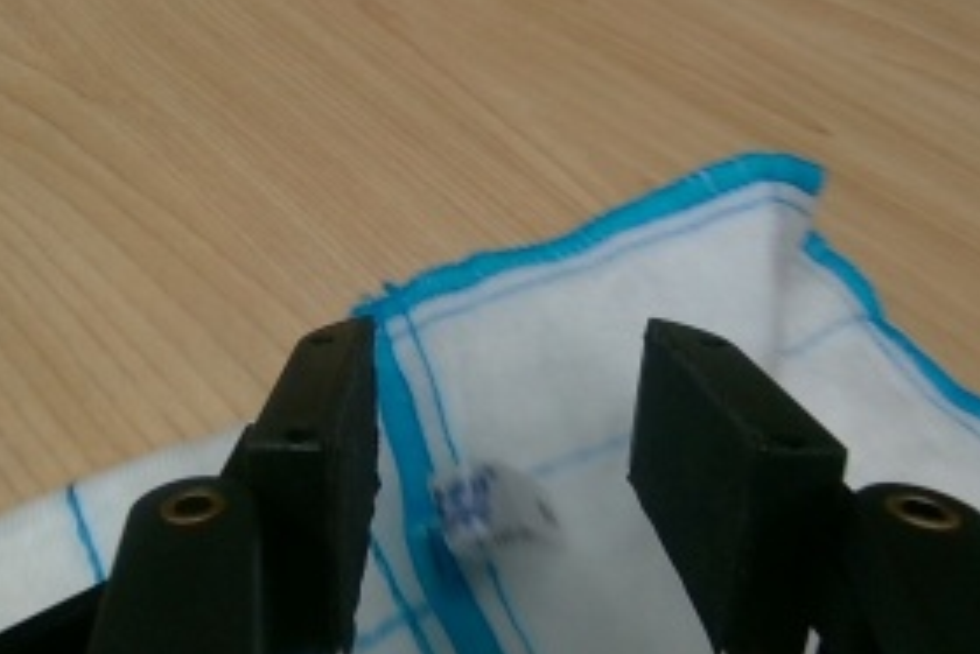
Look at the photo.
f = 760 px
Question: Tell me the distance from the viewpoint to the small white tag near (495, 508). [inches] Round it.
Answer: I'd say 6 inches.

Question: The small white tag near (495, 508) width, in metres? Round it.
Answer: That'd be about 0.02 metres.

